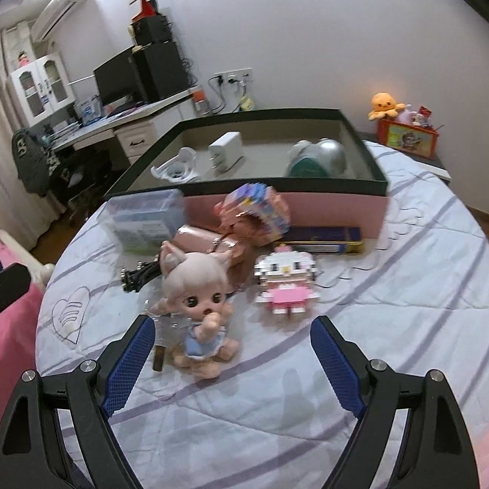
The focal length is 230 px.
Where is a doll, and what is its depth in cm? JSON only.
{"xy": [195, 279], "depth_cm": 12.7}
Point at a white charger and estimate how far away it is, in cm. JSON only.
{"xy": [226, 150], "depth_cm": 28.3}
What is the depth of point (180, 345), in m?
0.15
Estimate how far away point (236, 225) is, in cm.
18.1
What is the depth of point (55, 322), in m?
0.19
